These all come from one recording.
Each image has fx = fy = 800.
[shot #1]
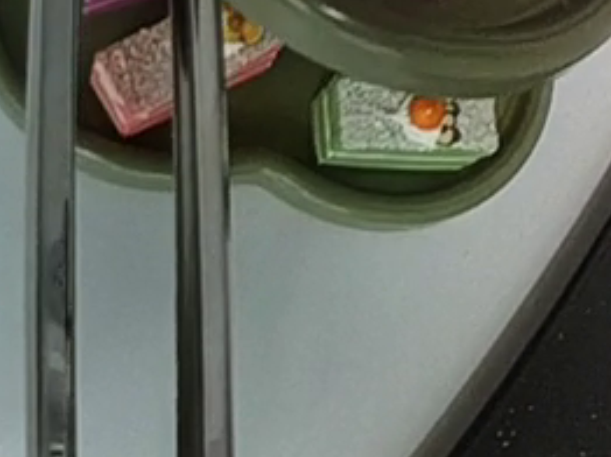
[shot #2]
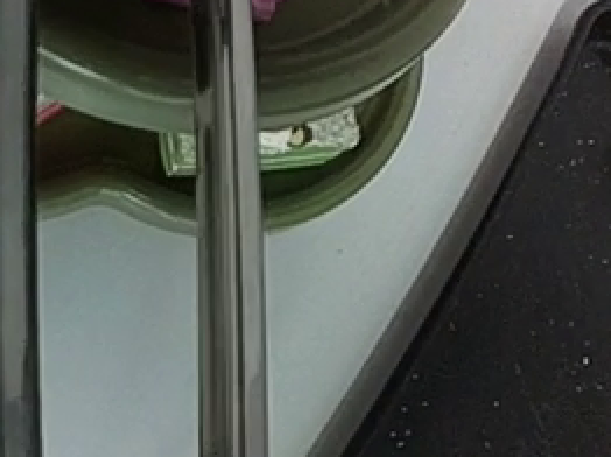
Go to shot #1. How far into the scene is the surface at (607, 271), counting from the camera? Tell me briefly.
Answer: Somewhere near 35.4cm.
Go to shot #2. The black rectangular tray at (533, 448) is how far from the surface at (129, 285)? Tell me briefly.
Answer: 19.1cm
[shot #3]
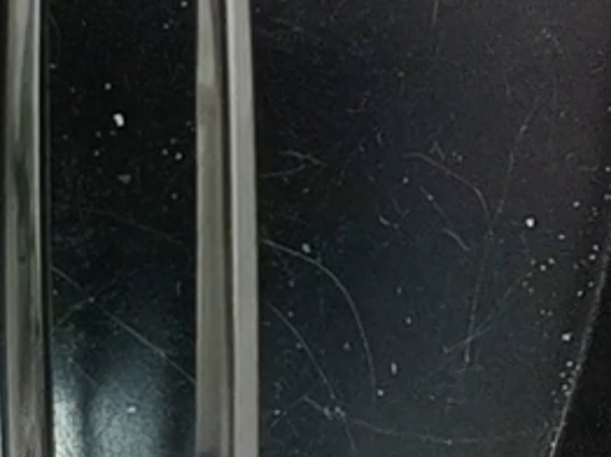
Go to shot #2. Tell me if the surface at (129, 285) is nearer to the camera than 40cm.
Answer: Yes.
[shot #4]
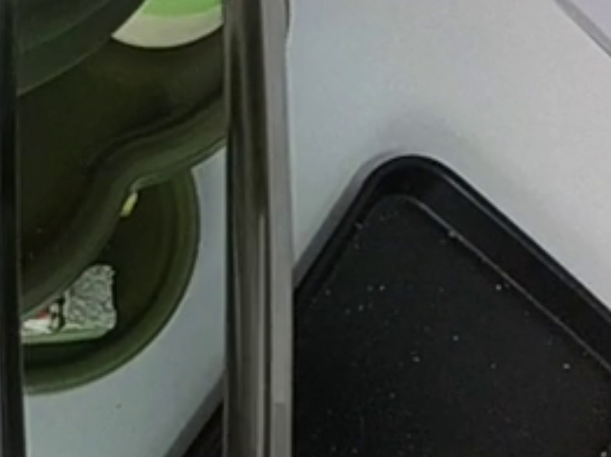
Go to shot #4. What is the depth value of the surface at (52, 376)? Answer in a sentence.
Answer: The surface at (52, 376) sits about 33.9cm away.
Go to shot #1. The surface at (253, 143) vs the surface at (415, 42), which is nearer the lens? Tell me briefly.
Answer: Should be the surface at (415, 42).
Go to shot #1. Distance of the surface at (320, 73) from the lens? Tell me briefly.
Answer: Roughly 31.7cm from the viewpoint.
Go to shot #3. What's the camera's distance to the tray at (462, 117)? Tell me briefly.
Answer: Approximately 19.5cm.
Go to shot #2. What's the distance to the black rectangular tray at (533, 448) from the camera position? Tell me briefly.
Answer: Estimated at 34.0cm.
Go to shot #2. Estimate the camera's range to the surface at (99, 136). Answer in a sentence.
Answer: The depth is 27.8cm.
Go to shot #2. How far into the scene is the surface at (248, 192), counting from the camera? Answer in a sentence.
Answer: The camera is 8.2cm from the surface at (248, 192).
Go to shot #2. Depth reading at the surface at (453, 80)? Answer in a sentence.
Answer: That's 34.4cm.
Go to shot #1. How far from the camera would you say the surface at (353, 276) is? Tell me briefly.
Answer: Around 31.7cm.
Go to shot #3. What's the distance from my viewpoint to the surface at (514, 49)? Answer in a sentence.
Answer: Its depth is about 19.7cm.
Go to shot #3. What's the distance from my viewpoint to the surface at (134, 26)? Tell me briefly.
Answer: Approximately 17.0cm.
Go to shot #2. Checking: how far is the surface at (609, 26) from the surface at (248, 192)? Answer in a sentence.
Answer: It's about 34.1cm.
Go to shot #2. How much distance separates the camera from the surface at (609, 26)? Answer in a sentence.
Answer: The depth is 36.9cm.
